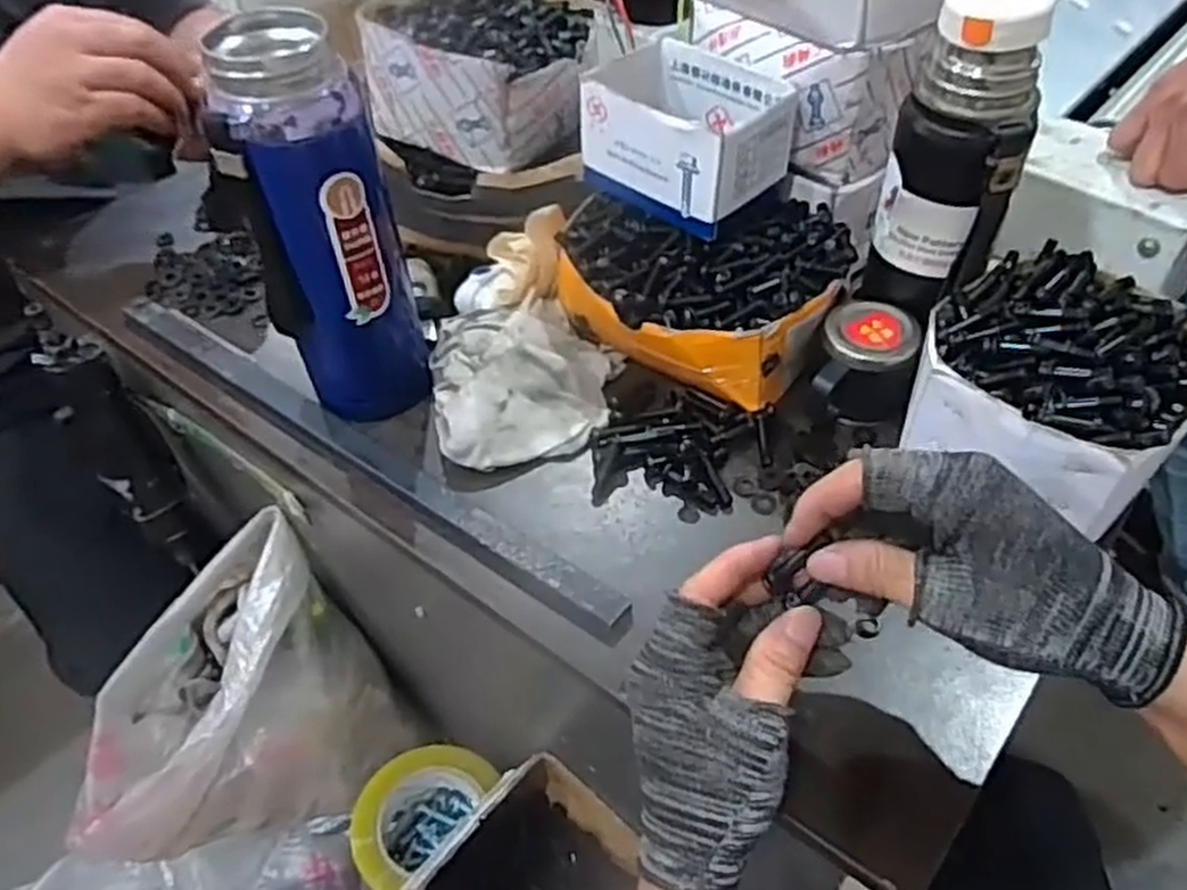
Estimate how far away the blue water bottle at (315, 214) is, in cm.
49.8
